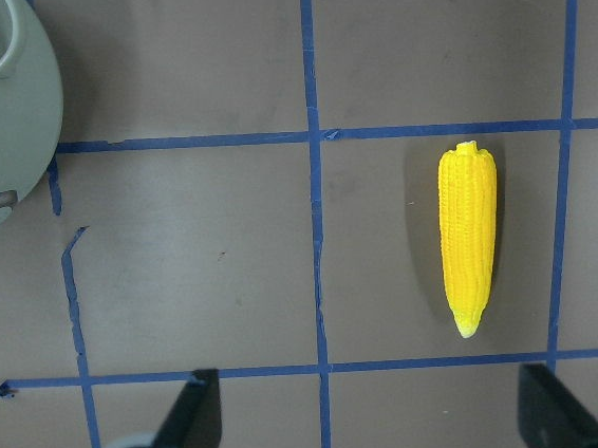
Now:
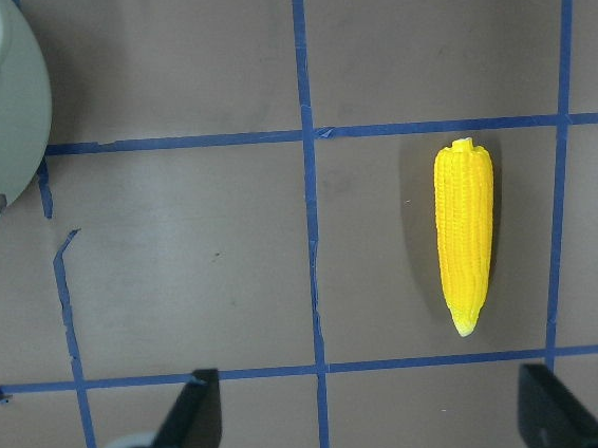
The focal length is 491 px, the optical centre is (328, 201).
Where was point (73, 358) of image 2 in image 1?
[79, 354]
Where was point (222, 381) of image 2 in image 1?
[223, 380]
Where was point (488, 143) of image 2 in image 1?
[492, 146]
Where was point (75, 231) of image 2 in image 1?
[83, 229]
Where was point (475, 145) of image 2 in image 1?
[479, 148]
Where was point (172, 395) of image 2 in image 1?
[173, 395]
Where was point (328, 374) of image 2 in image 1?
[330, 374]
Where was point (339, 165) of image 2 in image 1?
[345, 166]
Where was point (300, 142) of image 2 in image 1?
[306, 143]
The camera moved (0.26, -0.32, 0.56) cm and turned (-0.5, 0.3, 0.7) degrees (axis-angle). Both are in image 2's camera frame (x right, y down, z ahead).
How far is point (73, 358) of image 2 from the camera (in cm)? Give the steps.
Match in image 1: (79, 354)
Lens distortion: small
With the camera's turn undone = (79, 354) rotated by (0.5, -0.3, -0.7) degrees = (78, 353)
Disparity in x = 78 - 73 = 5 px, too small to triangulate
Depth ≈ 49.2 cm
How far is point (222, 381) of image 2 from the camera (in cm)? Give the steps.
Match in image 1: (223, 380)
Lens distortion: small
With the camera's turn undone = (223, 380) rotated by (0.5, -0.3, -0.7) degrees = (223, 377)
Disparity in y = 377 - 381 = -4 px, too small to triangulate
Depth ≈ 50.4 cm
